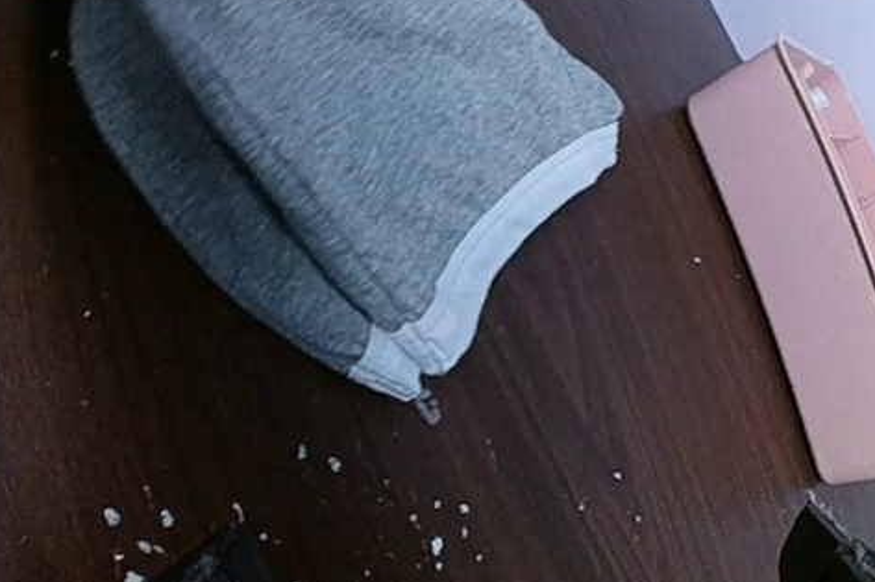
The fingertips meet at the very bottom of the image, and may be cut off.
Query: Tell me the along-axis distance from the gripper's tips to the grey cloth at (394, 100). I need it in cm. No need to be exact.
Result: 14 centimetres
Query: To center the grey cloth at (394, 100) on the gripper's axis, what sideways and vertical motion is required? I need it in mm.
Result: 43 millimetres left, then 47 millimetres up
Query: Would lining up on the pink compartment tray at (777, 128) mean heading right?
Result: yes
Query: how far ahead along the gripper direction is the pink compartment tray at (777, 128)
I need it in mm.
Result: 292 millimetres
